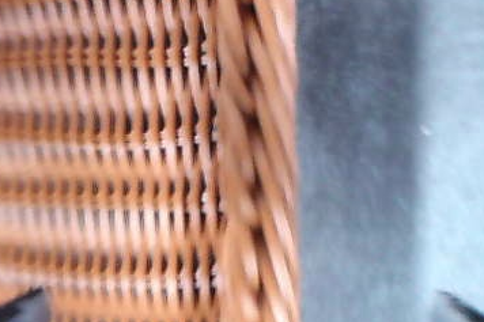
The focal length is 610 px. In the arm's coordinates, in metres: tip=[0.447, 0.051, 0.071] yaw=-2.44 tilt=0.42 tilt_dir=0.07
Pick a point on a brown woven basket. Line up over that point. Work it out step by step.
Brown woven basket: pixel (52, 44)
Spot straight below the gripper: (311, 249)
Offset right in the image ~ -0.081 m
Offset up in the image ~ 0.061 m
Image right, in the arm's axes = (cos(yaw), sin(yaw)) = (cos(-2.44), sin(-2.44)) = (-0.764, -0.645)
Image up, in the arm's axes = (-sin(yaw), cos(yaw)) = (0.645, -0.764)
Move = offset right * image right + offset up * image up = -0.081 * (-0.764, -0.645) + 0.061 * (0.645, -0.764) = (0.101, 0.006) m
Goal = tip + move = (0.447, 0.051) + (0.101, 0.006) = (0.548, 0.057) m
Length of the move = sqrt(0.101**2 + 0.006**2) = 0.101 m
Lined up to begin with (within 0.02 m)? 0.101 >= 0.02, so no
